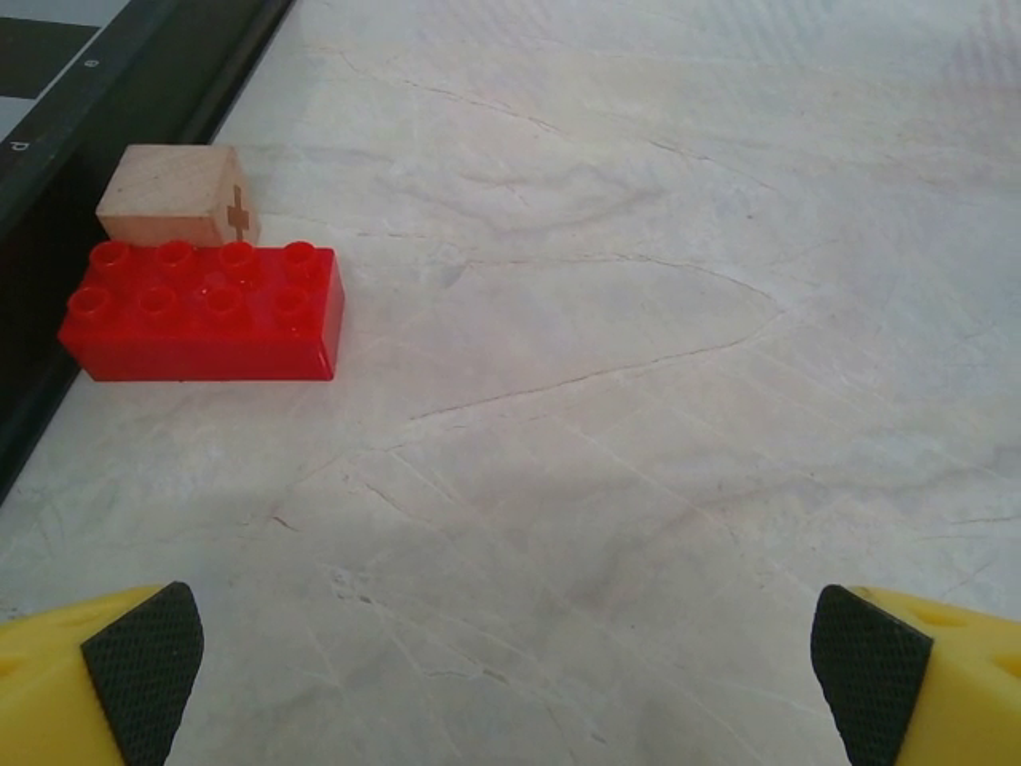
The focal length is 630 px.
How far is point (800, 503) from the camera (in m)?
0.155
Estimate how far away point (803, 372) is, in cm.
17.9
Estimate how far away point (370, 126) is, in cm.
23.6
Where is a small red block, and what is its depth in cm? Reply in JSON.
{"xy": [176, 310], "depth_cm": 15.5}
